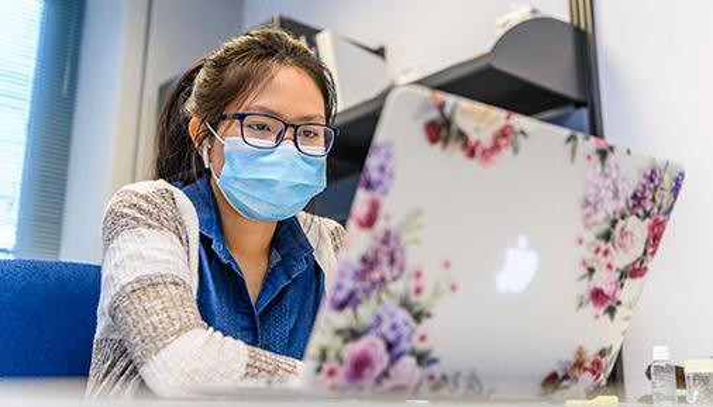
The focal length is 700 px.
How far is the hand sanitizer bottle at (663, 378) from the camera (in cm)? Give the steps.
Opposite edges: (661, 345), (664, 404)
Actual size ≈ 8.7 cm
Size in the image = √((664 − 661)² + (404 − 345)²) = 59 px
Depth = focal length × actual size / size in the image = 700 × 8.7 / 59 = 103.2 cm
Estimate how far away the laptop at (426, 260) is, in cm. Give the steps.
Opposite edges: (207, 389), (681, 168)
Actual size ≈ 31.9 cm
Size in the image = √((681 − 207)² + (389 − 168)²) = 523 px
Depth = focal length × actual size / size in the image = 700 × 31.9 / 523 = 42.7 cm
